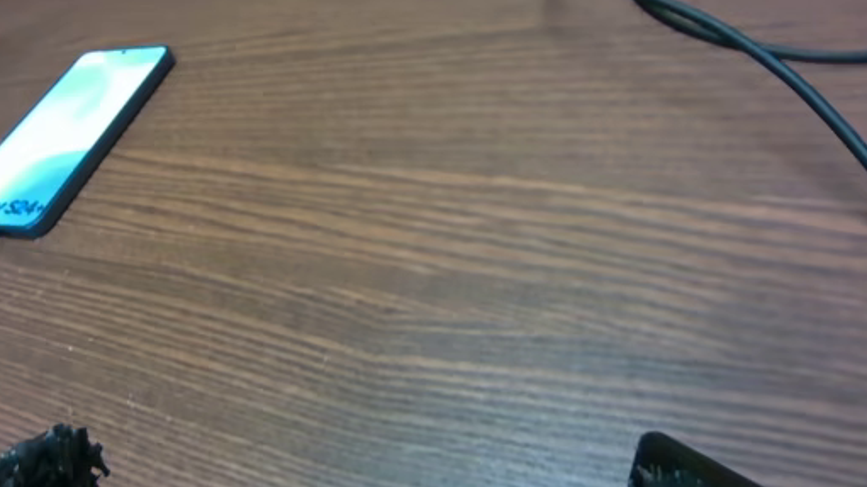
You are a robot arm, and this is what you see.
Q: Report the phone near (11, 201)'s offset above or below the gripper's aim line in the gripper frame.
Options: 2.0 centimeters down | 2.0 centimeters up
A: 2.0 centimeters down
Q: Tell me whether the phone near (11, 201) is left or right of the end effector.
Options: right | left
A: left
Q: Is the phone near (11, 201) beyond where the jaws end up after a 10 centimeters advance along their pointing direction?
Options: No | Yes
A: Yes
